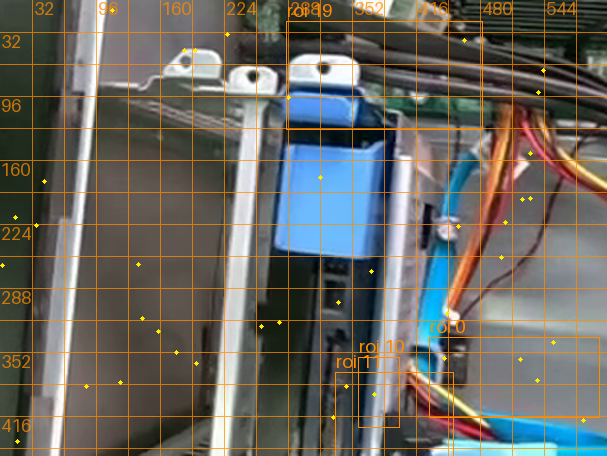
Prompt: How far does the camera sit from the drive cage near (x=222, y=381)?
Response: about 19.4 cm

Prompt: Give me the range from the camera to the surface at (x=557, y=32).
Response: about 29.9 cm

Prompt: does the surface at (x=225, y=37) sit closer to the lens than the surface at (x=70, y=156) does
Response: no

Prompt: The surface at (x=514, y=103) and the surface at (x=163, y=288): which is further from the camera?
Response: the surface at (x=163, y=288)

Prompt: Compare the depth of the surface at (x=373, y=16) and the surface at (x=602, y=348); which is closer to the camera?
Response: the surface at (x=373, y=16)

